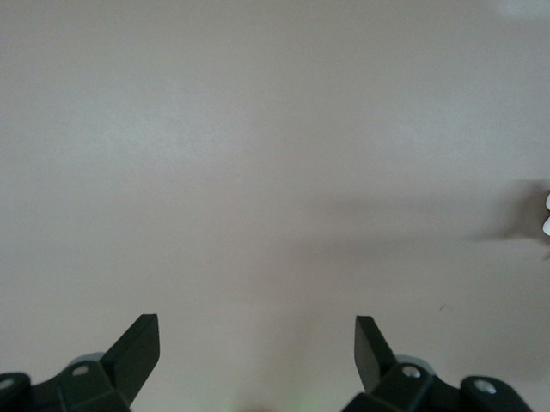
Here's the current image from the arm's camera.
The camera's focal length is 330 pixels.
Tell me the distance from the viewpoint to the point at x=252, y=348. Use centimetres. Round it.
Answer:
69 centimetres from the camera.
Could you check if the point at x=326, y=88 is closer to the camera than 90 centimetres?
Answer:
yes
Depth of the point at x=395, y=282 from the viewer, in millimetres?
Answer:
680 millimetres.
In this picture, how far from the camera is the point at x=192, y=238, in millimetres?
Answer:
It's about 651 millimetres away.
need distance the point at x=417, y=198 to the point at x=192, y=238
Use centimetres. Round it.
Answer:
About 45 centimetres.
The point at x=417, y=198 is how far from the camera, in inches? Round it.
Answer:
26 inches.
